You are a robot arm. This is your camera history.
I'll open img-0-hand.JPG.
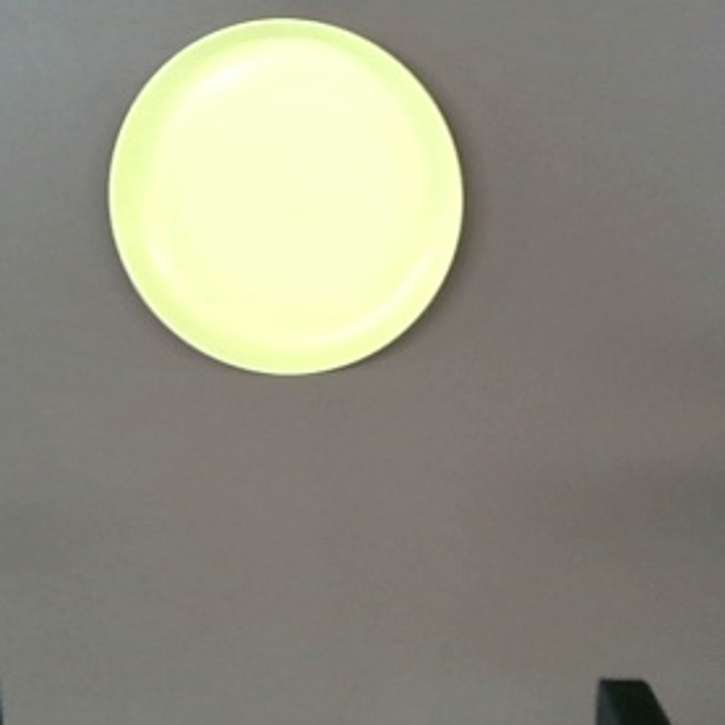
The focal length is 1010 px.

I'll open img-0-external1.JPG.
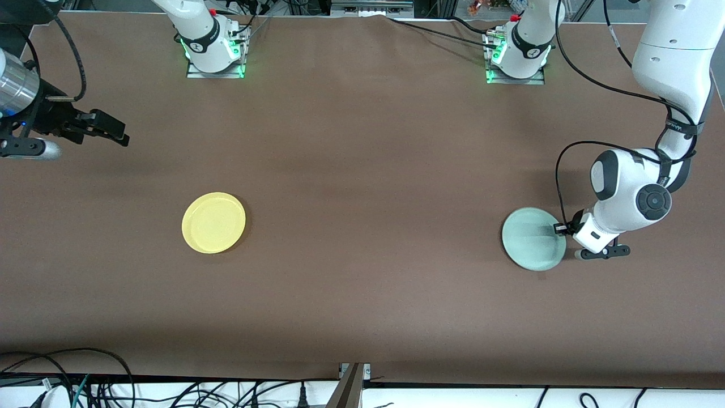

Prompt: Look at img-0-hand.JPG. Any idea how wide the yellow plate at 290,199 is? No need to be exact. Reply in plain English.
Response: Around 7 in, I'd say.

